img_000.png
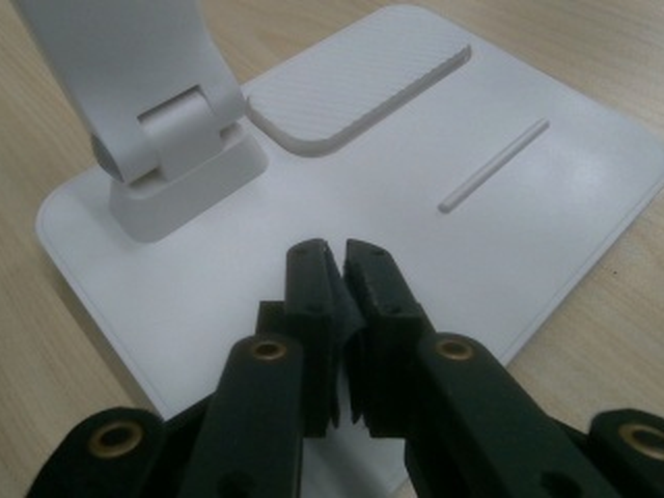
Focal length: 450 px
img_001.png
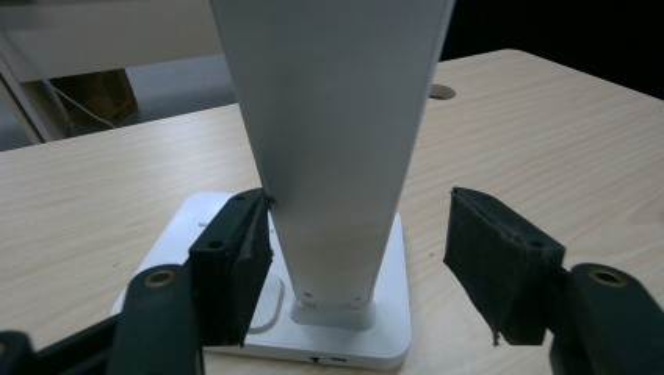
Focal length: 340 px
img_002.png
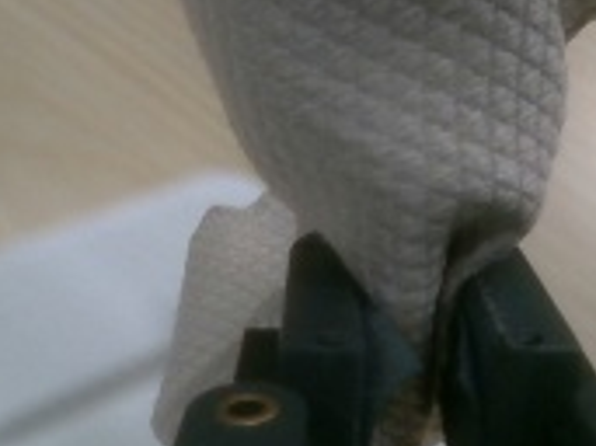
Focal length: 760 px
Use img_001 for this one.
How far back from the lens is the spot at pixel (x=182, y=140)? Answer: 36 cm
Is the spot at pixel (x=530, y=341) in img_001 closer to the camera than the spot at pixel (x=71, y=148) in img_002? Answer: yes
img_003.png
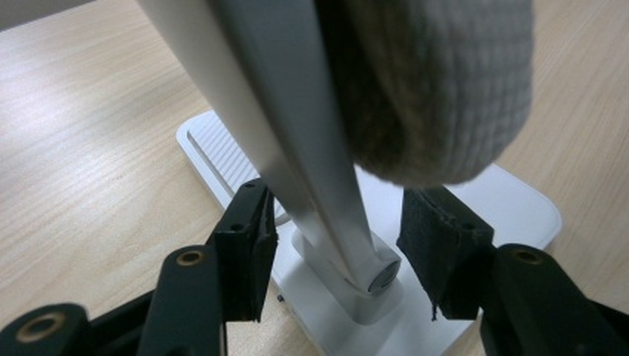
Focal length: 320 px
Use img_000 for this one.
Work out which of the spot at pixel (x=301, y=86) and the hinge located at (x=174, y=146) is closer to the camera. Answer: the hinge located at (x=174, y=146)
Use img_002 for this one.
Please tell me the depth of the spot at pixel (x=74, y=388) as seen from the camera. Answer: 16 cm
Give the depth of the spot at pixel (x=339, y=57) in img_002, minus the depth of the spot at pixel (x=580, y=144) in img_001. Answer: -29 cm
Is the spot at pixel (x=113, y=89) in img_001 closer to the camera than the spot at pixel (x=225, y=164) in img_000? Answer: no
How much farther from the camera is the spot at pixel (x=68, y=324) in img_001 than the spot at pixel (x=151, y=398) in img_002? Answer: 4 cm
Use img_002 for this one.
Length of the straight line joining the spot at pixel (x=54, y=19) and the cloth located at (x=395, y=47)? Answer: 21 cm
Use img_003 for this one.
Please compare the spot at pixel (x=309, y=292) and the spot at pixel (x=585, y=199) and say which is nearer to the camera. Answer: the spot at pixel (x=309, y=292)
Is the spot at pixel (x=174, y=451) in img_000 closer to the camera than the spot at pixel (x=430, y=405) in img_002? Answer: yes
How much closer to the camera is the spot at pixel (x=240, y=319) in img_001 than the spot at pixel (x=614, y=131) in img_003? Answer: 12 cm
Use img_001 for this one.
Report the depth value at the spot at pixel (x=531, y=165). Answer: 33 cm
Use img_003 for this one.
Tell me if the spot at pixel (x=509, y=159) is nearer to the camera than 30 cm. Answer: yes
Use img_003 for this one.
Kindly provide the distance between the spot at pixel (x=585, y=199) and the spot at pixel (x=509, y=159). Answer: 4 cm
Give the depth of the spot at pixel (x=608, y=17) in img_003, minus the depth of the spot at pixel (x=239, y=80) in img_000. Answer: 10 cm
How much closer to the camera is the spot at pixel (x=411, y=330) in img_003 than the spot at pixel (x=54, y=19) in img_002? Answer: 16 cm
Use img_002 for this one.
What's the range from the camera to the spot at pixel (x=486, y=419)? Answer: 8 cm
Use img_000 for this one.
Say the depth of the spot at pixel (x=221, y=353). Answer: 10 cm
